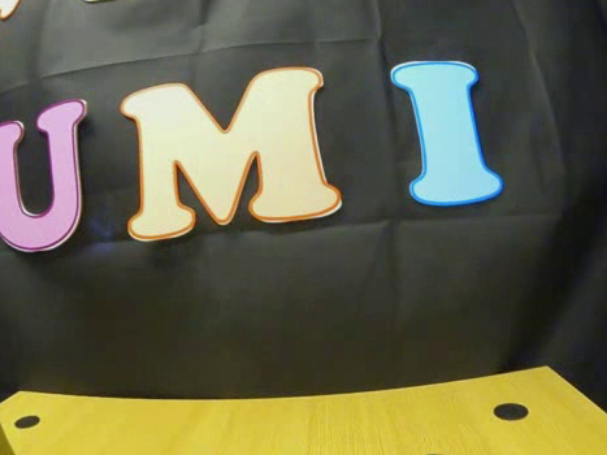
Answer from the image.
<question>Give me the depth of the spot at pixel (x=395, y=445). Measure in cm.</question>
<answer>48.7</answer>
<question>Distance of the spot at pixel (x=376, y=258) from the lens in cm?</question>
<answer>67.5</answer>
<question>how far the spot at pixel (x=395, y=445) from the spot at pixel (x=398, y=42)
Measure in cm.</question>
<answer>76.1</answer>
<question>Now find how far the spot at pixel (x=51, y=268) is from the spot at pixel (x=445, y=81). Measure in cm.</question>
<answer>82.1</answer>
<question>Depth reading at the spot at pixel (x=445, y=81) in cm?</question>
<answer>67.8</answer>
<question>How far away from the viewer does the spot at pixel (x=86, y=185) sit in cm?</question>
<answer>67.5</answer>
